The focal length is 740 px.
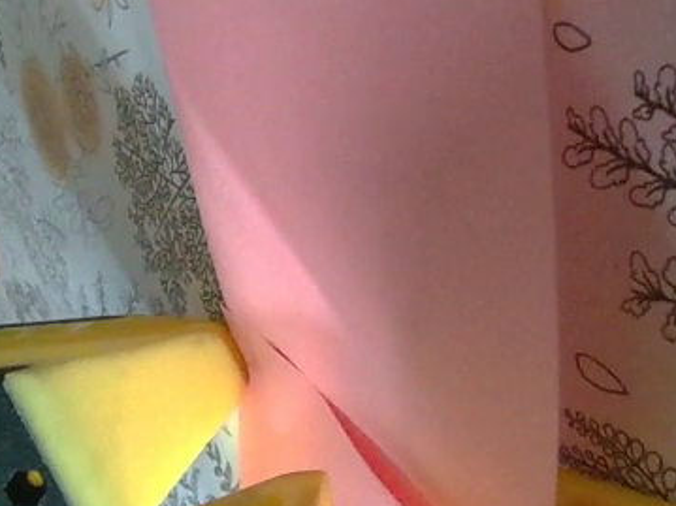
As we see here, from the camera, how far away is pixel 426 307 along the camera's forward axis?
0.318 feet

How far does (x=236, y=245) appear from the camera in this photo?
0.441 feet

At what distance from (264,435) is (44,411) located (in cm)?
4.2

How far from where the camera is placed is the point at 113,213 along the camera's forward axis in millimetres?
209

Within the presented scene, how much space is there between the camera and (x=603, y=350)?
0.259 ft

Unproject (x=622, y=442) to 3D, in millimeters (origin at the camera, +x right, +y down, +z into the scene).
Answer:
(32, 21, 80)

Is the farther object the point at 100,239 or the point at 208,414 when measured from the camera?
the point at 100,239

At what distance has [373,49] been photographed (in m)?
0.093

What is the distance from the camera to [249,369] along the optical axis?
147 mm

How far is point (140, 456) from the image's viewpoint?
130 mm

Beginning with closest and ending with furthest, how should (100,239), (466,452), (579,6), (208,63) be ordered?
(579,6), (466,452), (208,63), (100,239)

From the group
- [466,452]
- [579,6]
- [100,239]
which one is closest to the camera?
[579,6]

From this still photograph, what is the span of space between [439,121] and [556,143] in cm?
1.6

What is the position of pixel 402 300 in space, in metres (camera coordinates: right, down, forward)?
(0.009, 0.006, 0.100)

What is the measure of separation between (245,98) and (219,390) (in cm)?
5.7

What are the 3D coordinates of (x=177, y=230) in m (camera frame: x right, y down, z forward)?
(-0.036, -0.005, 0.173)

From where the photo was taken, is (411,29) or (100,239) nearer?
(411,29)

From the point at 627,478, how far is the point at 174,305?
0.427 feet

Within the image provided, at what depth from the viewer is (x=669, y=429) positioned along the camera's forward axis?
0.075 metres

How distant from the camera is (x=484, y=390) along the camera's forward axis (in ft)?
0.303

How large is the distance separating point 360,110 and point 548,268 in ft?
0.110

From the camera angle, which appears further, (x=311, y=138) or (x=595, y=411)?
(x=311, y=138)
